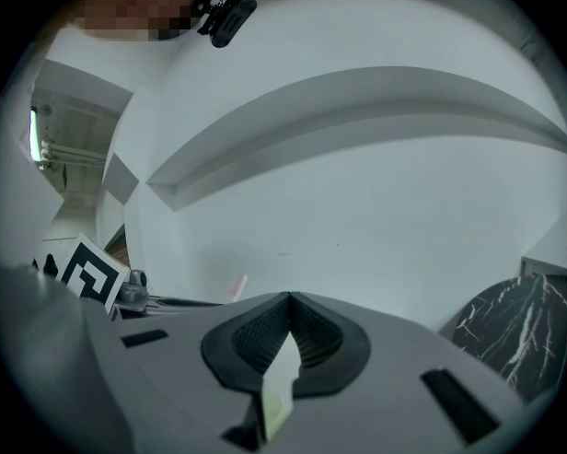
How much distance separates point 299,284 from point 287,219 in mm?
218

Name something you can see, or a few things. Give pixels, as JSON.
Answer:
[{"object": "cup", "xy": [277, 403]}]

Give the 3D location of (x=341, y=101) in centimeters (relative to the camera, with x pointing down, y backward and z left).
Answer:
(-38.8, -32.2, -17.7)

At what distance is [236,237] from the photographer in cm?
51.4

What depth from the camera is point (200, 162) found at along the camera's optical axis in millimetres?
523

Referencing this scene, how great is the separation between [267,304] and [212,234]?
554 mm

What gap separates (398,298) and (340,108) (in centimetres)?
64.5

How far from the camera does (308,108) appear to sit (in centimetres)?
34.9

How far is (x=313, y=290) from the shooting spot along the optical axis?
16.83 inches

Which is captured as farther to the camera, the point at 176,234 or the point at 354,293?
the point at 176,234

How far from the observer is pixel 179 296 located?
57.4cm

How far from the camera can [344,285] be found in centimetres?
39.4

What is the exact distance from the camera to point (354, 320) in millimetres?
61

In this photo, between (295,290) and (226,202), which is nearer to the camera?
(295,290)

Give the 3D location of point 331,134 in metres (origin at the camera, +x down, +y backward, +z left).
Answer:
(-0.291, -0.378, -0.151)

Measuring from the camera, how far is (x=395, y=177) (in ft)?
1.073

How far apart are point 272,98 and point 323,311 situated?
461 millimetres

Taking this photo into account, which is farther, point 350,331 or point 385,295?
point 385,295
